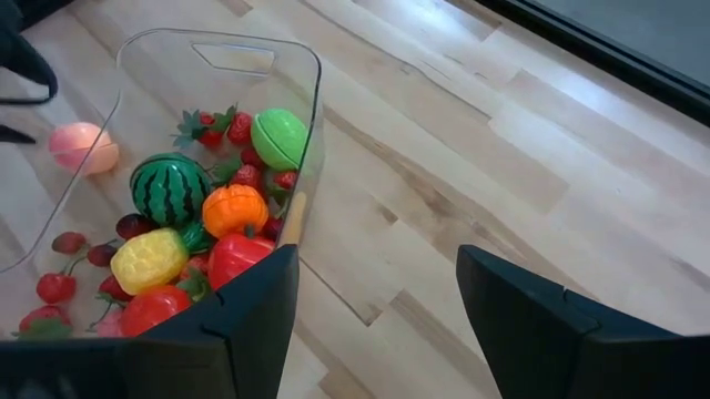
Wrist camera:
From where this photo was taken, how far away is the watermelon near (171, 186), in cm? Around 28.8 cm
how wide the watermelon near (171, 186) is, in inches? Around 2.4 in
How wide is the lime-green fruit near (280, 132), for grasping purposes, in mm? Around 47 mm
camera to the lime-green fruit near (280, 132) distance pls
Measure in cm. Around 31.7 cm
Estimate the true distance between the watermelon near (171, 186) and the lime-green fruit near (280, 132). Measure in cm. Around 9.9 cm
